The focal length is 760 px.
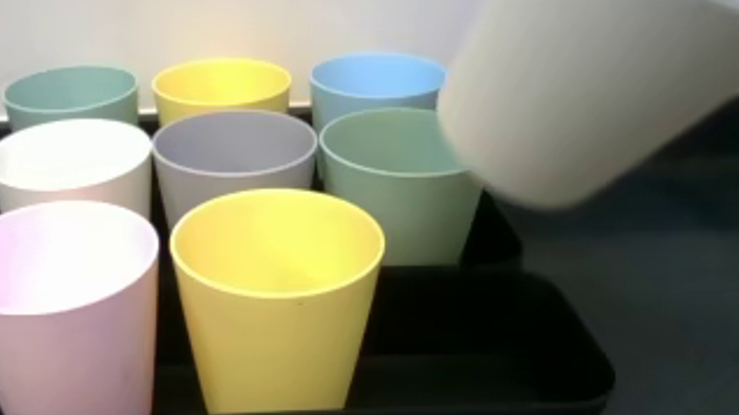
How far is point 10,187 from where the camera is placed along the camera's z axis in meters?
0.309

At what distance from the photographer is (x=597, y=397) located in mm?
280

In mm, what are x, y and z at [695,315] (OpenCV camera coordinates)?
(154, 54, 398)

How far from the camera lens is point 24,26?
0.438 meters

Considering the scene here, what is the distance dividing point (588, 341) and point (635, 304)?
116 mm

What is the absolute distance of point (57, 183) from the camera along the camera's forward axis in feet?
1.126

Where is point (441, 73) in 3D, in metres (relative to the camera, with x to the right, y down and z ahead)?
(0.036, -0.071, 0.430)

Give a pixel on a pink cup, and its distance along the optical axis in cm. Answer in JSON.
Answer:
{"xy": [52, 311], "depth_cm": 22.0}

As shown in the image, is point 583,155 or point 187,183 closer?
point 583,155

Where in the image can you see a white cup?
(73, 166)

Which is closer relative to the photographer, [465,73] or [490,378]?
[465,73]

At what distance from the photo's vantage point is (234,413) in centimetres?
24.5

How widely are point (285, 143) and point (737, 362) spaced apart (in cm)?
22.4

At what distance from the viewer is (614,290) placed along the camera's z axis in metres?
0.413

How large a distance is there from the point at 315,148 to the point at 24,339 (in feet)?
0.517

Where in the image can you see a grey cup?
[234,166]

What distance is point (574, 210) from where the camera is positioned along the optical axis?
484mm

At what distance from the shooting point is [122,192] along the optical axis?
320 mm

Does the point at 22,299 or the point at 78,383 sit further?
the point at 22,299

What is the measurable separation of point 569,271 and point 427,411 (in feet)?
0.632
